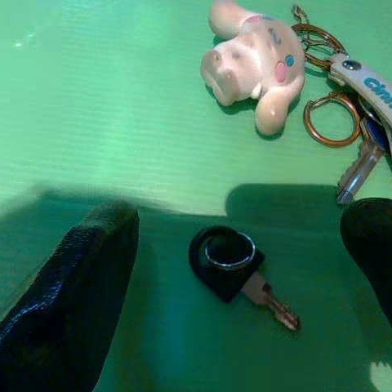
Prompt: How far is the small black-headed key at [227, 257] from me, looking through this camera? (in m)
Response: 0.105 m

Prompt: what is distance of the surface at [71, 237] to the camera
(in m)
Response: 0.074 m

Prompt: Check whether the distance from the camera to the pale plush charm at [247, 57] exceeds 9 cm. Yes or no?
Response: yes

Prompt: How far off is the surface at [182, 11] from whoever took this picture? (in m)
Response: 0.147 m

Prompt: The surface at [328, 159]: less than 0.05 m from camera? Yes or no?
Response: no

